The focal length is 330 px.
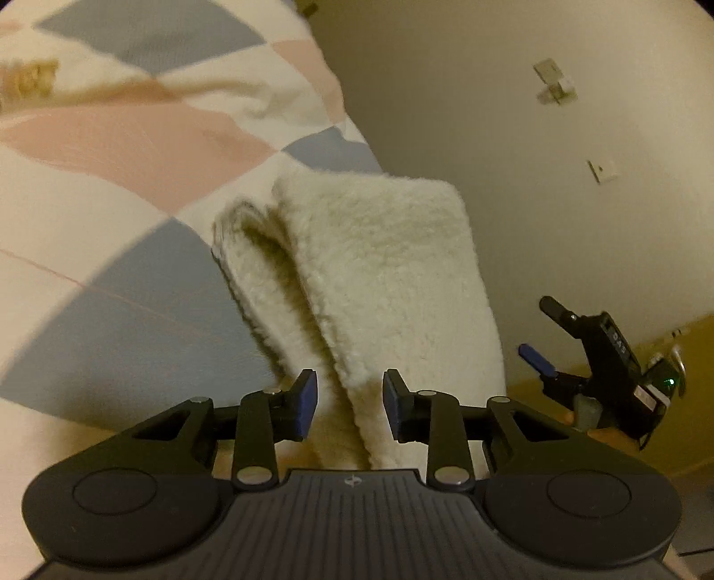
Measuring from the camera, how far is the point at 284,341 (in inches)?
7.46

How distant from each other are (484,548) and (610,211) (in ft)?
3.977

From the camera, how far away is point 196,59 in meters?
0.215

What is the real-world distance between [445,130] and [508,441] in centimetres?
127.3

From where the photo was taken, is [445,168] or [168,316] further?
[445,168]

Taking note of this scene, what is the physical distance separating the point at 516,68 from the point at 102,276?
132.5cm

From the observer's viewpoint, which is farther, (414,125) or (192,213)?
(414,125)

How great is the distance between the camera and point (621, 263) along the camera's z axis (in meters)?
0.867

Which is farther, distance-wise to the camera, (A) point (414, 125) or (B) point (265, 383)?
(A) point (414, 125)

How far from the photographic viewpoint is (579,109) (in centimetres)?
81.2

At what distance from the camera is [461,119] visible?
1.059 metres

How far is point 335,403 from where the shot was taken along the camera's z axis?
0.181 metres

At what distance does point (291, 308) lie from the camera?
0.632 feet

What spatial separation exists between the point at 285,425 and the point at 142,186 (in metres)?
0.167

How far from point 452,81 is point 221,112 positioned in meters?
1.143

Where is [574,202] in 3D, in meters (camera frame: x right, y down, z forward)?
(0.735, -0.341, 0.918)

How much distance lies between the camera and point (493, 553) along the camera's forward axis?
38 millimetres

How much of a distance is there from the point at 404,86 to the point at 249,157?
1193mm

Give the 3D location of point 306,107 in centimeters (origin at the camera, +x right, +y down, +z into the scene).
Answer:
(-5.6, -22.7, 34.0)

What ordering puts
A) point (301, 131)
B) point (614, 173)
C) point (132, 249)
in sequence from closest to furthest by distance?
point (132, 249) < point (301, 131) < point (614, 173)

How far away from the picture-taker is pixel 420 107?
44.50 inches

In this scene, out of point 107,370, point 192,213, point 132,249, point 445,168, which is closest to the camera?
point 107,370

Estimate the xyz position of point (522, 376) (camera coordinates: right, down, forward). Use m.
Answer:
(0.640, 0.277, 1.151)
